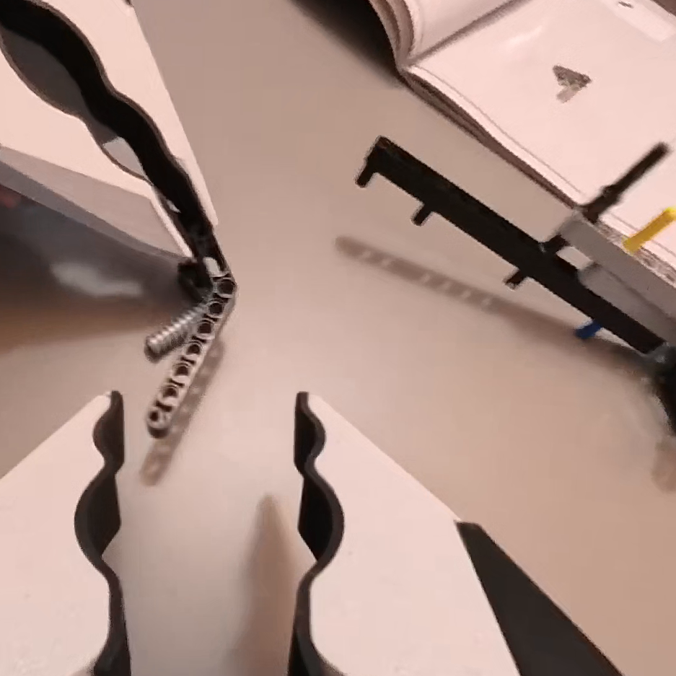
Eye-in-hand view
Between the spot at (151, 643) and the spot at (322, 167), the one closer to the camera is the spot at (151, 643).
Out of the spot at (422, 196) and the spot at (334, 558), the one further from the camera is the spot at (422, 196).
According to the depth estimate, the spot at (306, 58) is 29.0 centimeters from the camera.
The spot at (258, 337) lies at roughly 20.8 centimeters from the camera.
